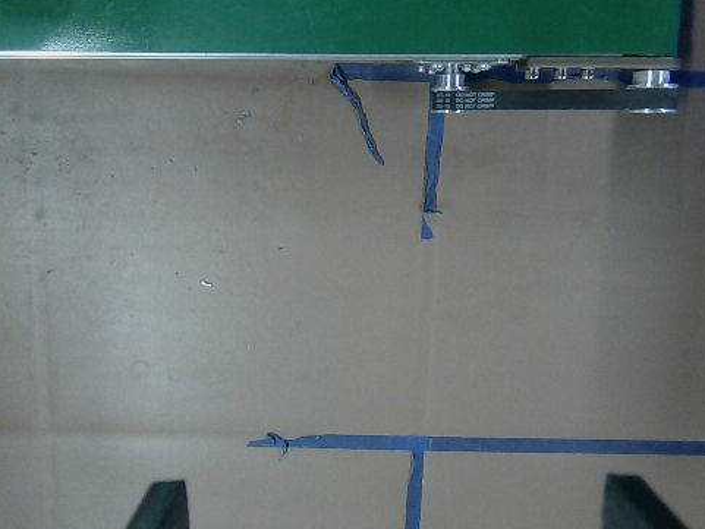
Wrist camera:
the spot at (440, 498) depth:
46.7 cm
nearest to cam (the spot at (339, 50)|the spot at (685, 299)):
the spot at (339, 50)
direct distance the spot at (440, 498)–the spot at (52, 134):
34.5 cm
the spot at (326, 380) depth (from camera):
44.9 cm
direct distance the spot at (339, 50)–the spot at (594, 509):
34.9 cm
depth to the spot at (365, 122):
41.6 cm
